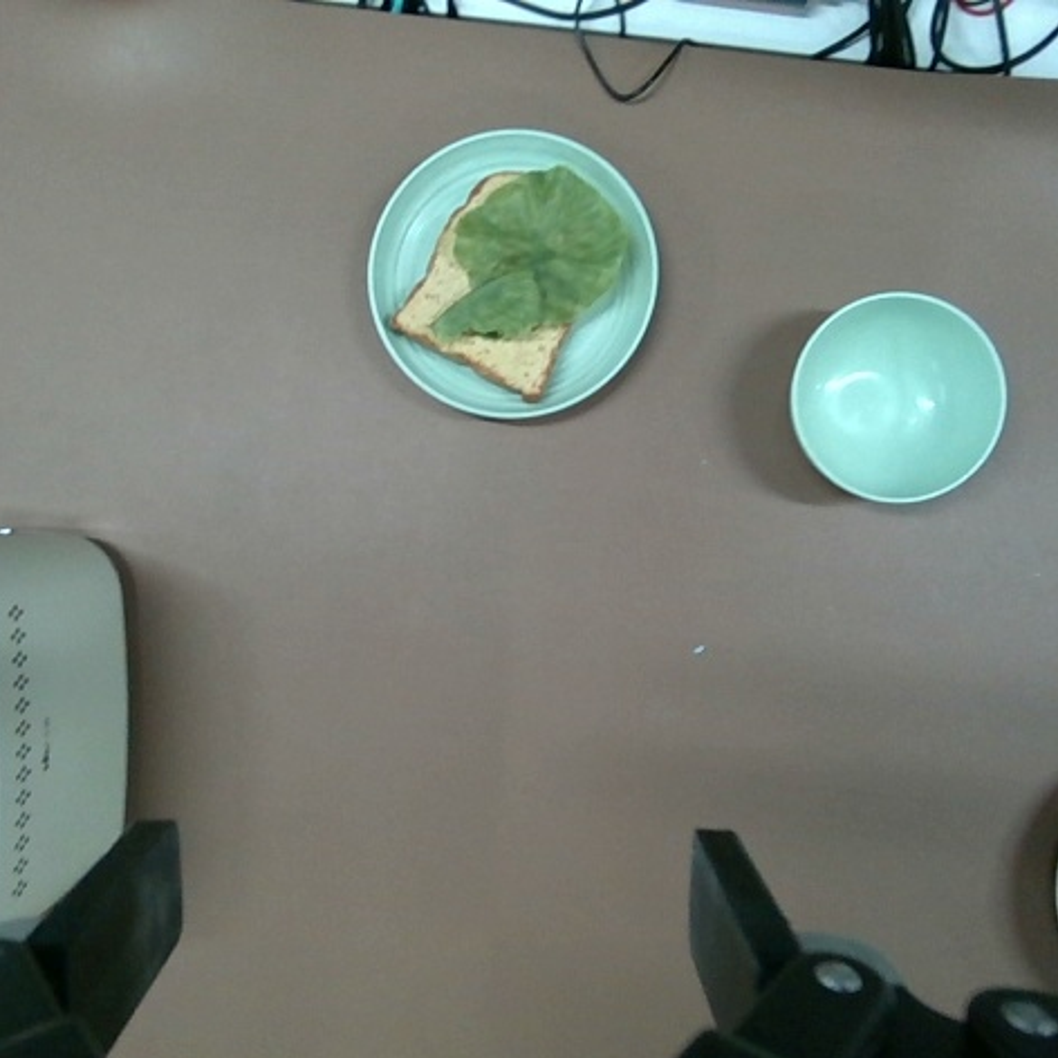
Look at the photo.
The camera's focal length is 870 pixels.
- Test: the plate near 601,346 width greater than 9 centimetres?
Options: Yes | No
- Yes
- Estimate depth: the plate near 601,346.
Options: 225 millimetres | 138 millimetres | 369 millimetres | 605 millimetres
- 605 millimetres
